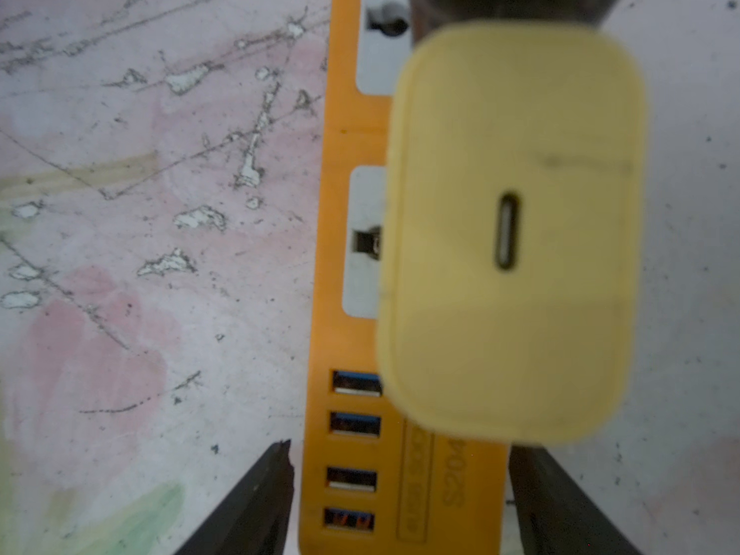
For alignment with the socket at 369,177, what lateral step should the arm take? (in mm) Number only. Use signs: + is right. -8
The gripper tips — how far from the orange power strip? (in mm) Number only. 17
how far forward must the claw go to be level with the socket at 369,177
(in mm) Number only. 14
